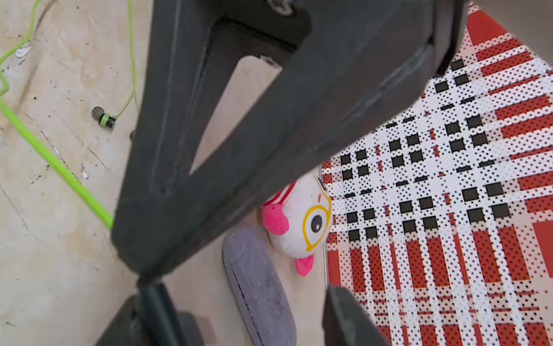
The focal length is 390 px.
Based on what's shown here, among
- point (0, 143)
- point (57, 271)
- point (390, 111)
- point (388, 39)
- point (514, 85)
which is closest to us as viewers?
point (388, 39)

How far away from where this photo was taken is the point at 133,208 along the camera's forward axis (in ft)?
0.303

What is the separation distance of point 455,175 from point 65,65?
0.607 m

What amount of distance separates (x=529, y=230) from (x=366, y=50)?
0.637 meters

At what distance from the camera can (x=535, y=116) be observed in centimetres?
64.2

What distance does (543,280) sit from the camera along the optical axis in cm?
58.8

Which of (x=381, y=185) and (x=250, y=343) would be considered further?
(x=381, y=185)

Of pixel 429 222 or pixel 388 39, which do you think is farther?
pixel 429 222

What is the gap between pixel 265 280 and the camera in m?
0.498

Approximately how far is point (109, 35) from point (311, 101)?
40.4 cm

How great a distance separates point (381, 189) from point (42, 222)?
58.4 centimetres

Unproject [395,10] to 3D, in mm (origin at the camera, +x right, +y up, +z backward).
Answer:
(21, 28, -70)

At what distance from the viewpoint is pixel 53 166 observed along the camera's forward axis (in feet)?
1.080

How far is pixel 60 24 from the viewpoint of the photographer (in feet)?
1.169

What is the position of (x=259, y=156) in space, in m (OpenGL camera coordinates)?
(-0.004, 0.004, -0.083)

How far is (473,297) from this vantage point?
631mm

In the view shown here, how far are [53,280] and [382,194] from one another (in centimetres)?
57.5

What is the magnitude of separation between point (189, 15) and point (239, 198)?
45 mm

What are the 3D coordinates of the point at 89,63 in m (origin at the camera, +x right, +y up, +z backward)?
(-0.196, 0.106, -0.379)

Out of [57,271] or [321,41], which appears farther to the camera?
[57,271]

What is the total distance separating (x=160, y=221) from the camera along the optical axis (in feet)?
0.294

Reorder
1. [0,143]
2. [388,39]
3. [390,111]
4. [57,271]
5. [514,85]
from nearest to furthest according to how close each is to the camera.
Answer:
[388,39], [390,111], [0,143], [57,271], [514,85]

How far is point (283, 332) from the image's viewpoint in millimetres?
507
